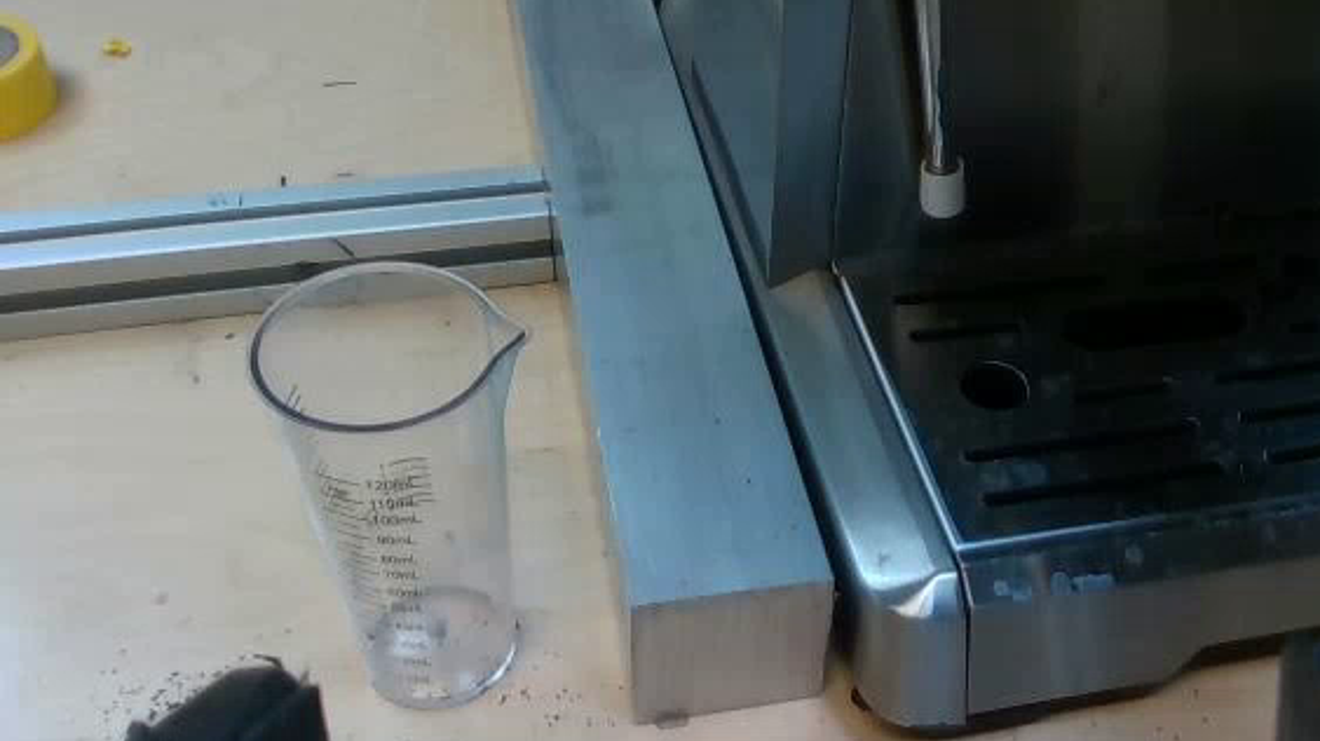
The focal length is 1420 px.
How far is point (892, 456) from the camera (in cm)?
37.2
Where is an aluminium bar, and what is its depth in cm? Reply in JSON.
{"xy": [681, 383], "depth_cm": 39.4}
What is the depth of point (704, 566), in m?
0.349
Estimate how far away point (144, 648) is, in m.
0.378
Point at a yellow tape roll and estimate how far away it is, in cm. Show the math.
Pixel: (17, 73)
Edges: (30, 24), (30, 134)
Size in the image = 134 - 24 = 110 px
Real size ≈ 4.3 cm
Distance = focal length × real size / size in the image = 1420 × 4.3 / 110 = 55.5 cm
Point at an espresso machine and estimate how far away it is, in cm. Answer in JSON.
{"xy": [1128, 315], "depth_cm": 41.4}
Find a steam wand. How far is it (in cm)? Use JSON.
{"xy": [936, 80], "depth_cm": 37.7}
